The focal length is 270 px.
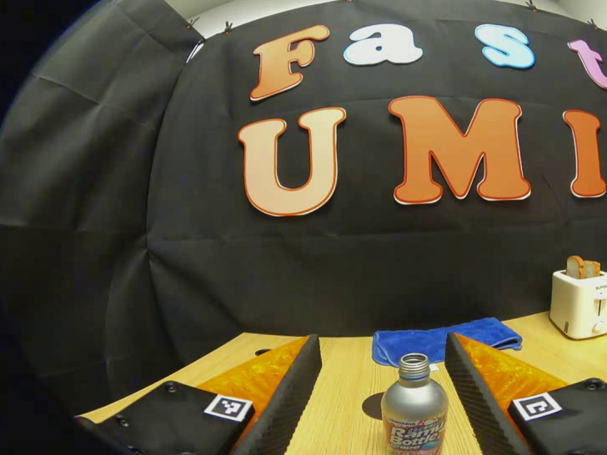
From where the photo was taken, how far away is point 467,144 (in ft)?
1.889

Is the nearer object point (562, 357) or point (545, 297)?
point (562, 357)

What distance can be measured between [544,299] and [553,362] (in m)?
0.351

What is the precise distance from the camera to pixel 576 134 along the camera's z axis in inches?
17.44

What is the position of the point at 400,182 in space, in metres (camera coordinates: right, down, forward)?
(0.253, -0.136, 0.663)

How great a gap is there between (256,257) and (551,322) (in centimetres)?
89.4

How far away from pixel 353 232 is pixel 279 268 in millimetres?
247

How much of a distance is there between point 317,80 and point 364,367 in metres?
0.904

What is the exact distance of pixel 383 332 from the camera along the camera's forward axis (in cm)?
66.4

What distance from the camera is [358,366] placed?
526 mm

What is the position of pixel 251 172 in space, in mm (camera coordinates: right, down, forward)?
(-162, -183, 776)

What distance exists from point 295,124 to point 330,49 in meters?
0.333

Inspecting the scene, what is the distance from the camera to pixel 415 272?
2.217ft

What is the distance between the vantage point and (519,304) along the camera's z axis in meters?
0.564

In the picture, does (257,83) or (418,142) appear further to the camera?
(257,83)

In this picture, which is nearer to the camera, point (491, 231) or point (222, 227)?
point (491, 231)

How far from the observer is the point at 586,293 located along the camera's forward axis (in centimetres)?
33.1

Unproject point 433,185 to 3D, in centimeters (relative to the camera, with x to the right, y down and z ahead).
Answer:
(32.7, -12.5, 61.5)

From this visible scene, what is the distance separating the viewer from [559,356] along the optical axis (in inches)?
11.87

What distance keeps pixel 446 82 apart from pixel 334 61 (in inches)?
14.18

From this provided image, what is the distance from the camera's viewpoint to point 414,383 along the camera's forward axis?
20.3cm
